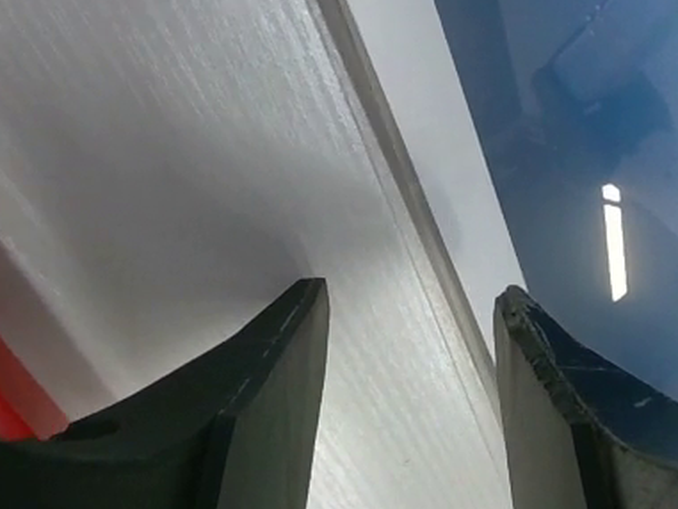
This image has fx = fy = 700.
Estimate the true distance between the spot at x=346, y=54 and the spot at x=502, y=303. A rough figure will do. ~61 mm
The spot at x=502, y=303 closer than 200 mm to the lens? Yes
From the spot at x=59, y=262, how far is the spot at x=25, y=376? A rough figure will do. ~24 mm
